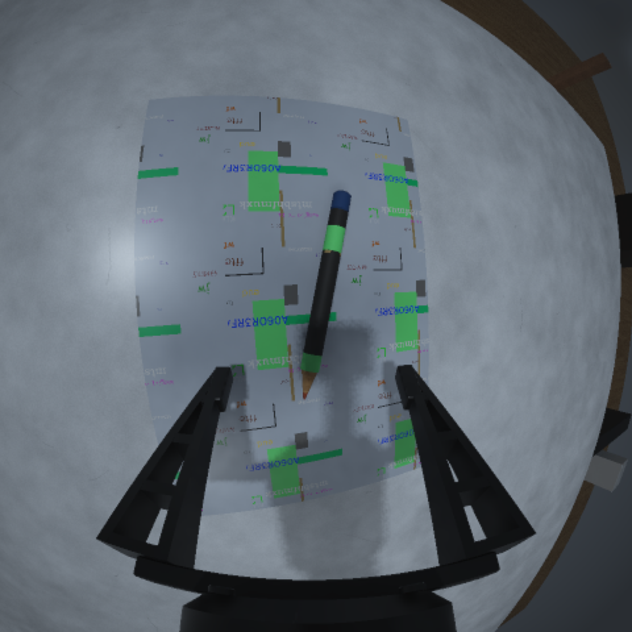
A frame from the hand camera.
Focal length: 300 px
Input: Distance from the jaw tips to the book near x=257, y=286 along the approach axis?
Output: 0.034 m in the pointing direction.
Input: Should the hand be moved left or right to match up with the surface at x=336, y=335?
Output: Right, I think.
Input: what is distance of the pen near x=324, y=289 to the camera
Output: The pen near x=324, y=289 sits about 0.131 m away.
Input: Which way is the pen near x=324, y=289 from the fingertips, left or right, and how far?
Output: Roughly 0.005 m right.
